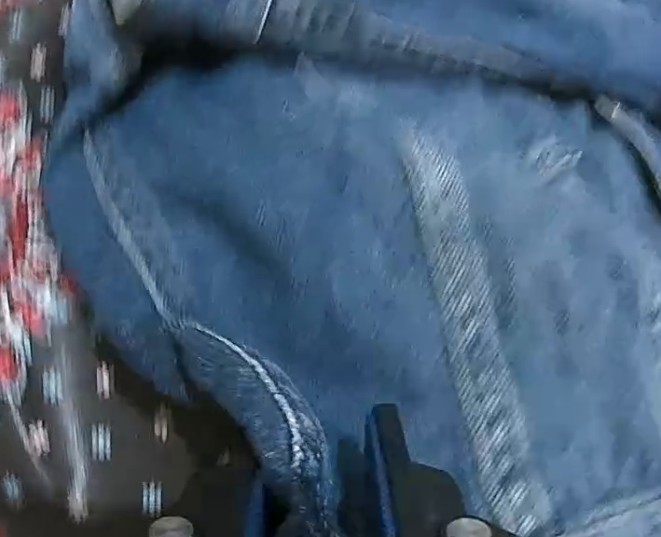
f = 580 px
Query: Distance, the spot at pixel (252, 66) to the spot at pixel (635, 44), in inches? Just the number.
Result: 8.5
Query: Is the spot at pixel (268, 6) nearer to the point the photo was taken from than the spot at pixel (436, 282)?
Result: Nope
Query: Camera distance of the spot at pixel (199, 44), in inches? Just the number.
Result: 6.9
